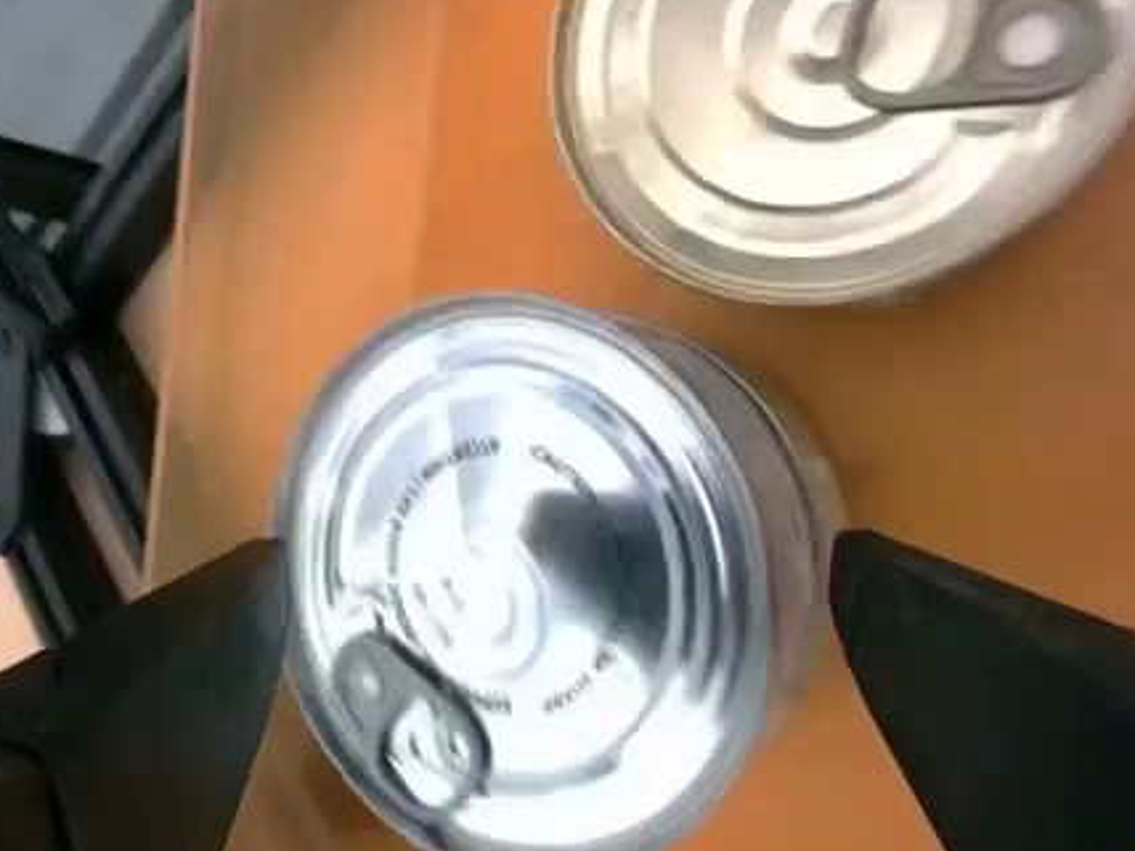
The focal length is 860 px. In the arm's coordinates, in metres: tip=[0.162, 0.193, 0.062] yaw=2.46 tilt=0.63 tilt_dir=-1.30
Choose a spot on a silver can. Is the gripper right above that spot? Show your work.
Silver can: pixel (534, 576)
Going straight down, the gripper lands at: (575, 555)
Error right in the picture ≈ -0.006 m
Error up in the picture ≈ -0.002 m
Picture right, in the arm's axes = (cos(yaw), sin(yaw)) = (cos(2.46), sin(2.46)) = (-0.777, 0.630)
Picture up, in the arm's axes = (-sin(yaw), cos(yaw)) = (-0.630, -0.777)
Move = error right × picture right + error up × picture up = -0.006 × (-0.777, 0.630) + (-0.002) × (-0.630, -0.777) = (0.006, -0.002) m
Goal = tip + move = (0.162, 0.193) + (0.006, -0.002) = (0.168, 0.191) m
Length of the move = √(0.006² + (-0.002)²) = 0.006 m
Lined up (within 0.02 m)? 0.006 < 0.02, so yes
